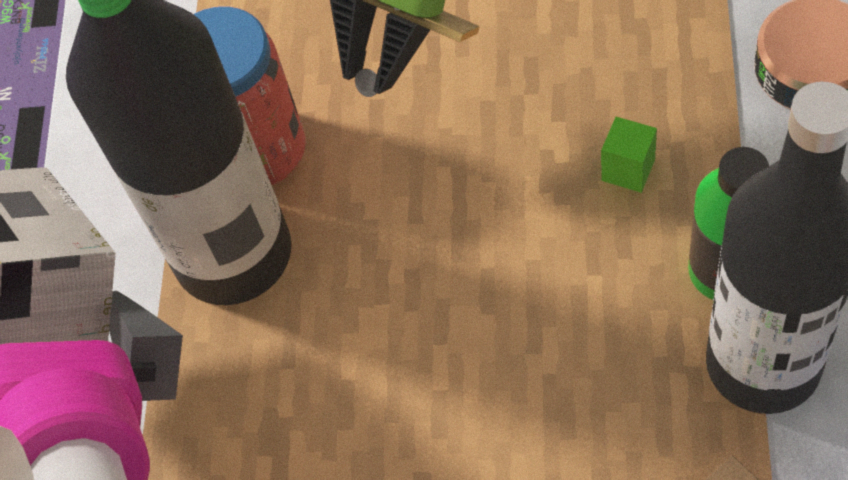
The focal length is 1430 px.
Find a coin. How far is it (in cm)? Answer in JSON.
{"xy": [365, 82], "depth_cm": 96.8}
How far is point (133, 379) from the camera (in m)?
0.751
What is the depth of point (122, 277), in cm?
103.7
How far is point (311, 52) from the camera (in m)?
1.110
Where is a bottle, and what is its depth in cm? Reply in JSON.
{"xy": [784, 264], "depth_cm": 76.1}
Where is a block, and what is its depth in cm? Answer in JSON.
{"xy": [628, 154], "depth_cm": 98.6}
